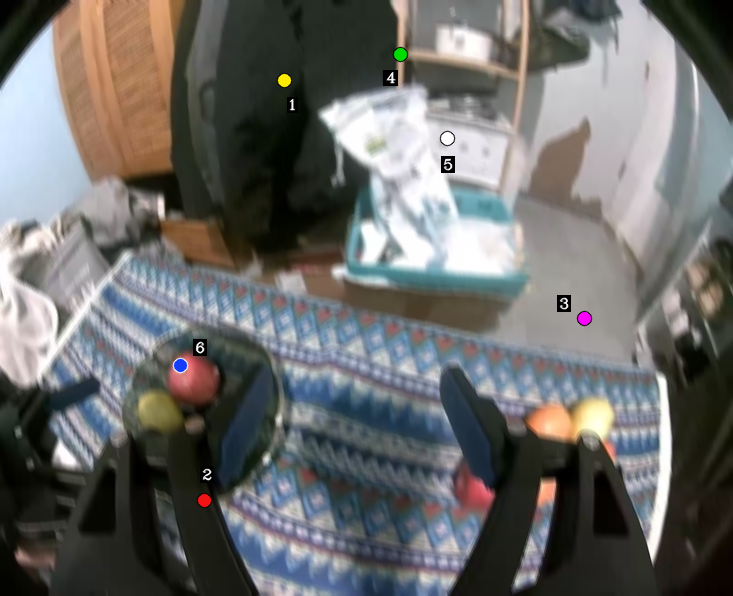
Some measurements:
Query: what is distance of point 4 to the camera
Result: about 46.5 centimeters
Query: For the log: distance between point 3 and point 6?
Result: about 120.8 centimeters
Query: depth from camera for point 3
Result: about 81.1 centimeters
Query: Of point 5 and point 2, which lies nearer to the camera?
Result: point 2
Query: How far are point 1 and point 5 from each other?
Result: about 38.9 centimeters
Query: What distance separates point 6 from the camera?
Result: about 30.2 centimeters
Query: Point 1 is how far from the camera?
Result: about 39.5 centimeters
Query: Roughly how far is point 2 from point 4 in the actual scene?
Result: about 74.6 centimeters
